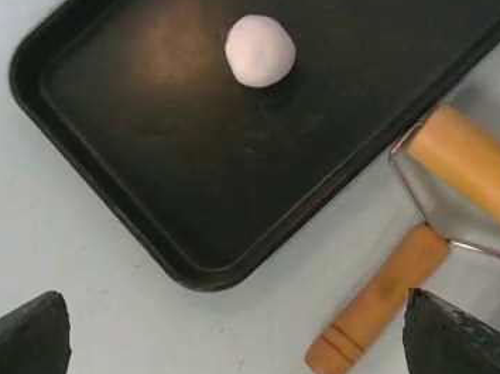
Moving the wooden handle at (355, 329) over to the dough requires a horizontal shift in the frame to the left.
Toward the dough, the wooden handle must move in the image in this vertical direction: up.
